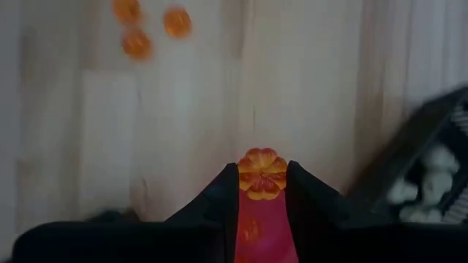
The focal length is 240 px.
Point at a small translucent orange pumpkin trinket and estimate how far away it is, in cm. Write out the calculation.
Position in the image: (178, 22)
Edge pixels: (164, 26), (190, 19)
Apparent span = sqrt((190 - 164)**2 + (26 - 19)**2) = 27 px
Physical span ~ 2.3 cm
Depth = focal length * physical span / apparent span = 240 * 2.3 / 27 = 20.4 cm
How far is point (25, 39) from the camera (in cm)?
19.4
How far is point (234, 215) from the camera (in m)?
0.081
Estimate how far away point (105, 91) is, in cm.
20.2
